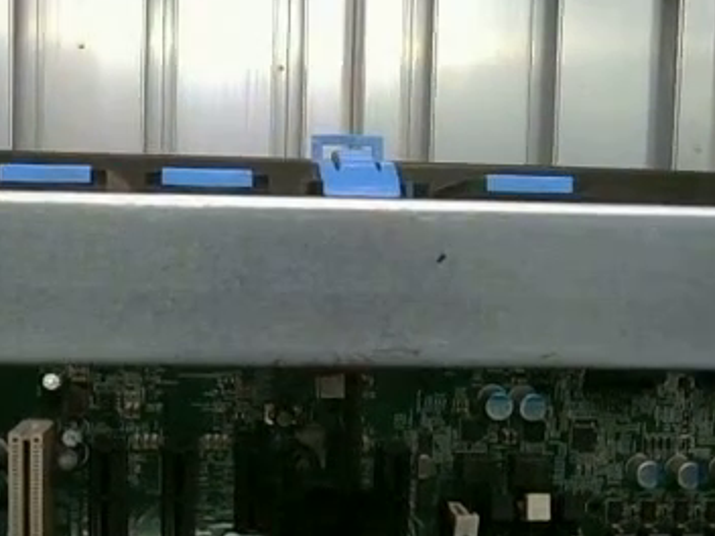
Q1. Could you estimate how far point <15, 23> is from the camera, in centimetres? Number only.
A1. 23.4

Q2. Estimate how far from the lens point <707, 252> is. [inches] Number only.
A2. 3.3

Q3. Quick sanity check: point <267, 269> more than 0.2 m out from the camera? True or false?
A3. False

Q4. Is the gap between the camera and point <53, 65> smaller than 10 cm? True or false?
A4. False

